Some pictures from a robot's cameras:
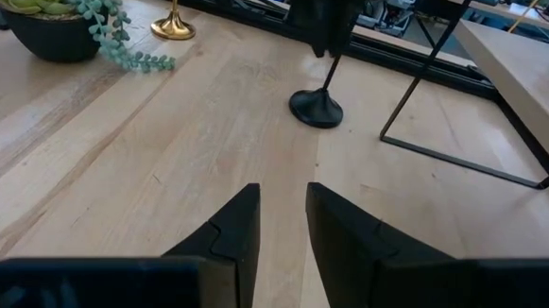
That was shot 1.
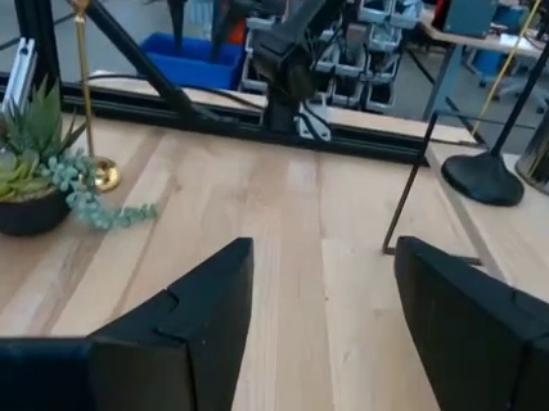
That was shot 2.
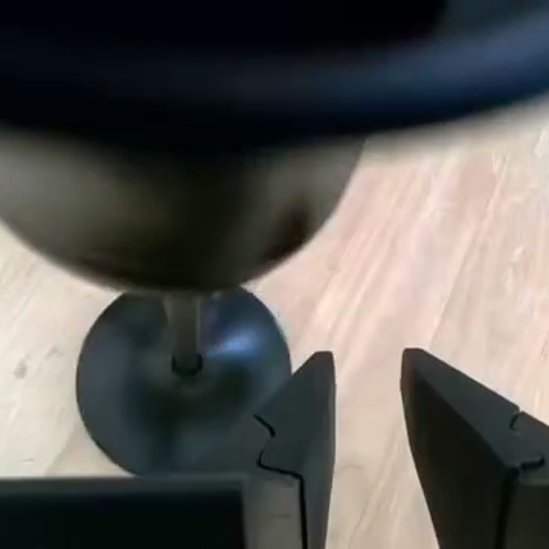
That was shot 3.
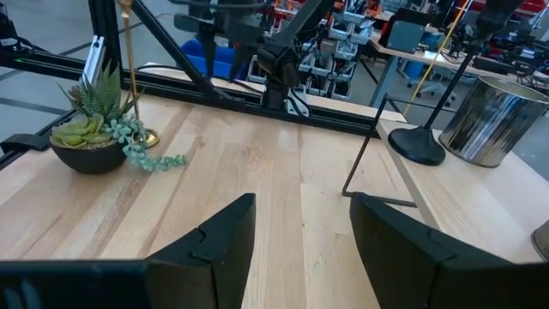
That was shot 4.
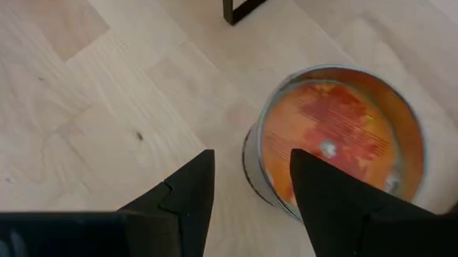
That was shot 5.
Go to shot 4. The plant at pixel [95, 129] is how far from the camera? Approximately 37cm.
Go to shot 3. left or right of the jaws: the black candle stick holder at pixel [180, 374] Left.
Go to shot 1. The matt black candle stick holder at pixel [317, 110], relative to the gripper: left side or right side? Right.
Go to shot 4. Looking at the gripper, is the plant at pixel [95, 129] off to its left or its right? Left.
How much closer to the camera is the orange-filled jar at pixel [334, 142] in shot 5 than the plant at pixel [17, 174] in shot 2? 25cm.
